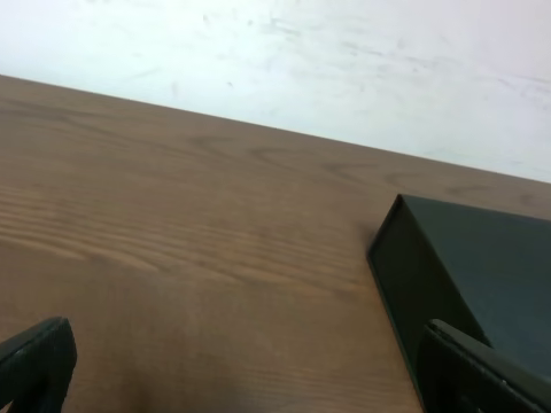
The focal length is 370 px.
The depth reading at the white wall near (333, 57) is 58.7 cm.
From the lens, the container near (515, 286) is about 28.7 cm away.
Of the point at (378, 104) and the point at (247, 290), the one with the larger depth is the point at (378, 104).
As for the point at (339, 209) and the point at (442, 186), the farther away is the point at (442, 186).
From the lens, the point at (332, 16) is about 55.4 cm away.
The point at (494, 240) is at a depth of 33.3 cm.
